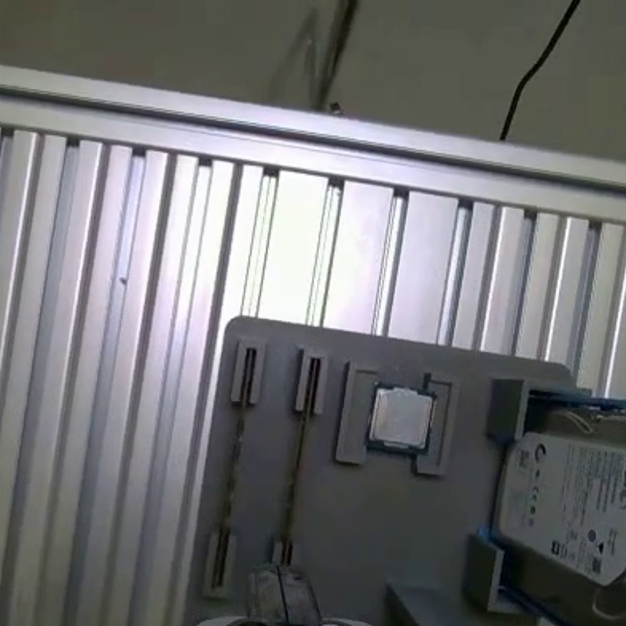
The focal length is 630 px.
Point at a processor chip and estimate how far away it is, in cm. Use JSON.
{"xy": [405, 418], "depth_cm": 35.7}
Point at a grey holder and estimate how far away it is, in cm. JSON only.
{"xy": [359, 543], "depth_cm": 37.0}
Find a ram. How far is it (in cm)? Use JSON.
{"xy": [295, 469], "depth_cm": 36.7}
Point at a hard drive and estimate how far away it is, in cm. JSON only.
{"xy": [596, 510], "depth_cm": 27.5}
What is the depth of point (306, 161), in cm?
37.3
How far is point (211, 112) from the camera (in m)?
0.372
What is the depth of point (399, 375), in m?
0.365
